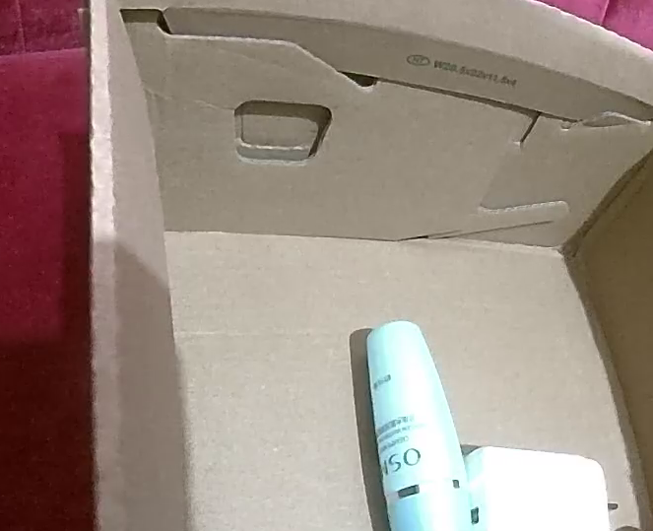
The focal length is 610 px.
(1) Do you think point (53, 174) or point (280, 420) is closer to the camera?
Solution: Point (280, 420)
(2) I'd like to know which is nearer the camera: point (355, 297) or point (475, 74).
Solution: Point (475, 74)
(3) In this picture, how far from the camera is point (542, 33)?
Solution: Approximately 176 millimetres
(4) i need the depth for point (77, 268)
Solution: Approximately 206 millimetres
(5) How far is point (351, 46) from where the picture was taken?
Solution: Approximately 172 millimetres
